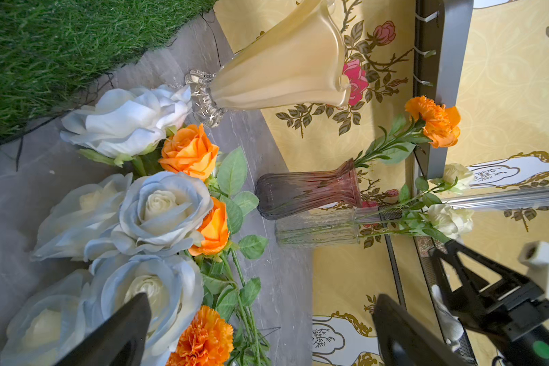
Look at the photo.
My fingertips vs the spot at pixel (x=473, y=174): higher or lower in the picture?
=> Lower.
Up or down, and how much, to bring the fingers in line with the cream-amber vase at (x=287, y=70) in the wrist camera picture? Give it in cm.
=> Up: 7.1 centimeters.
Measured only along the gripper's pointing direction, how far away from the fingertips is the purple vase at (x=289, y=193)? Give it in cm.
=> ~36.6 centimeters.
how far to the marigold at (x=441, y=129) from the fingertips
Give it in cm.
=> ~37.3 centimeters.
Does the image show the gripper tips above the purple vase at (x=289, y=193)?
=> No.
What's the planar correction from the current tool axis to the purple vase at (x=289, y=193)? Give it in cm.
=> Right: 6.9 centimeters / down: 16.7 centimeters.
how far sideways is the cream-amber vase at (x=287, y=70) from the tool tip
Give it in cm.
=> Right: 3.7 centimeters.
